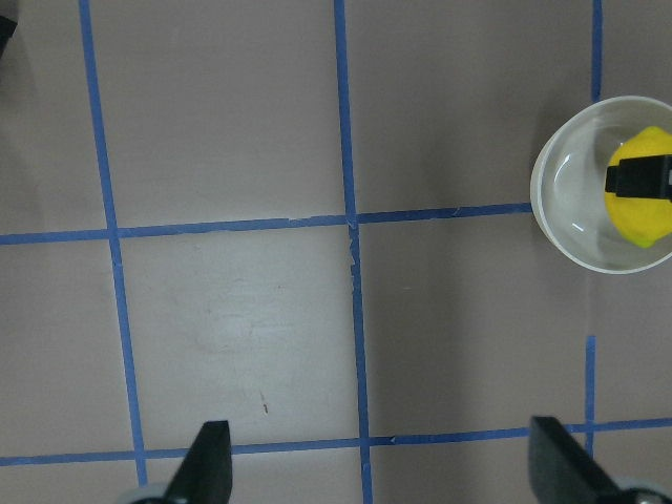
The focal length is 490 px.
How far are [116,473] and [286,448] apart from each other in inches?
7.35

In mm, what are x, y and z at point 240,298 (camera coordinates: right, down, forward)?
(-100, 46, 498)

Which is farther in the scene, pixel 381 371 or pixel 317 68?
pixel 381 371

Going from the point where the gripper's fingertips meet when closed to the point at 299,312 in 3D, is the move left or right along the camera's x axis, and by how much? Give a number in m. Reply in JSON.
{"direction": "left", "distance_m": 0.053}

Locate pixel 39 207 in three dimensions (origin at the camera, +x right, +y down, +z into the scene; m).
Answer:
(-0.297, -0.046, 0.483)

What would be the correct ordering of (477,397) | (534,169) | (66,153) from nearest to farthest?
(534,169) → (66,153) → (477,397)

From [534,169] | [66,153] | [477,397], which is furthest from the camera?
[477,397]

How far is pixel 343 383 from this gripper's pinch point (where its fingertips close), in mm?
361

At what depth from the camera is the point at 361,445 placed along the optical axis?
523 millimetres

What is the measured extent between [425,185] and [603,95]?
0.191 m

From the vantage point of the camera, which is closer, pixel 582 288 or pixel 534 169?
pixel 534 169

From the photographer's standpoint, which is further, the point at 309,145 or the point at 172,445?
the point at 172,445

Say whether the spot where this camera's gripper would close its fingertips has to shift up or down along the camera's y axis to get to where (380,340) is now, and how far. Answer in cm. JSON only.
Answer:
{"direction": "down", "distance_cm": 3.3}

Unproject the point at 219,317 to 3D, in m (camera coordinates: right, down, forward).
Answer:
(-0.122, 0.065, 0.501)

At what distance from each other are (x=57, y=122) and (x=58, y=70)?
48mm

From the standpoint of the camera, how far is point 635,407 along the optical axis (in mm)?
519

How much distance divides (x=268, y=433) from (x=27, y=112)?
1.317 ft

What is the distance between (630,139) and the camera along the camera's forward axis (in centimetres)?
46.3

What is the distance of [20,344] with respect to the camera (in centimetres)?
50.3

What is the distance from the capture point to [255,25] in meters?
0.459

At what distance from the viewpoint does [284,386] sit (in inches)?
20.18

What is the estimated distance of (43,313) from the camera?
49.9cm

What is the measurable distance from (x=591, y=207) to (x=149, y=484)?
1.795ft

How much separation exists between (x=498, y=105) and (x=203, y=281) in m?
0.340

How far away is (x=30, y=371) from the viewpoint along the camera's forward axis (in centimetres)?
50.8

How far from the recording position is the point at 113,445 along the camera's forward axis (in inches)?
20.51

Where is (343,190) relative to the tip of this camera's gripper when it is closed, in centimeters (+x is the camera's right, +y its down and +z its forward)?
(-0.7, -12.0, 32.2)
